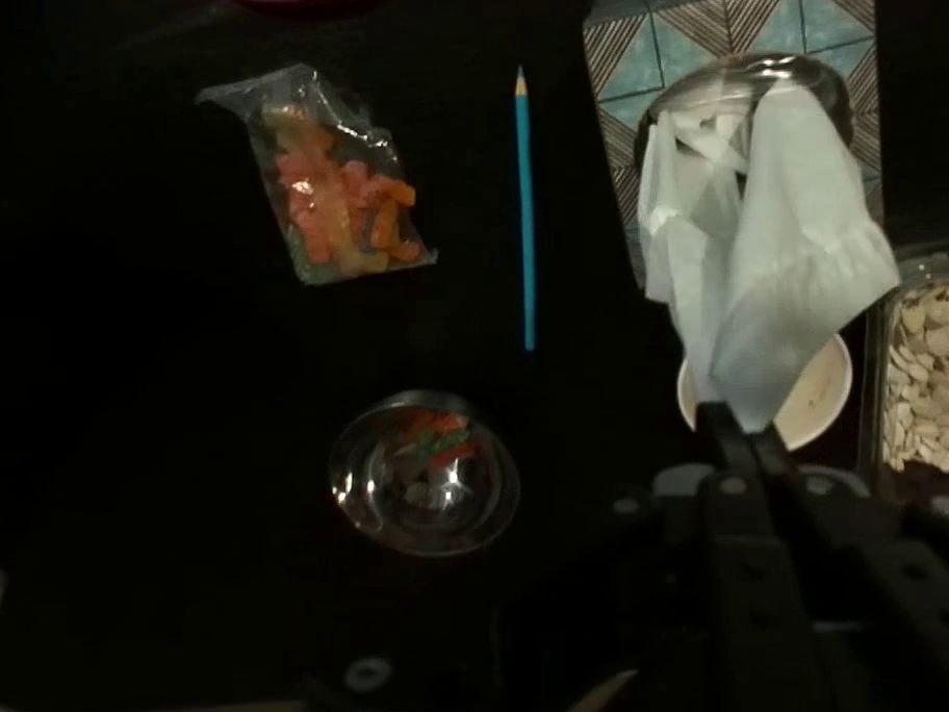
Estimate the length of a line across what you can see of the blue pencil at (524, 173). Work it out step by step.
Actual span ~ 17.3 cm
Edges: (521, 69), (531, 351)
Apparent span = sqrt((531 - 521)**2 + (351 - 69)**2) = 282 px
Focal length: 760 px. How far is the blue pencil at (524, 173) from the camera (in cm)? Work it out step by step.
Distance = focal length * actual span / apparent span = 760 * 17.3 / 282 = 46.6 cm
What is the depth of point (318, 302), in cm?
49.1
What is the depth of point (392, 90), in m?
0.428
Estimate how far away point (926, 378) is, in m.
0.474
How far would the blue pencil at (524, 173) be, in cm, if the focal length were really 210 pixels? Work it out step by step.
Distance = focal length * actual span / apparent span = 210 * 17.3 / 282 = 12.9 cm
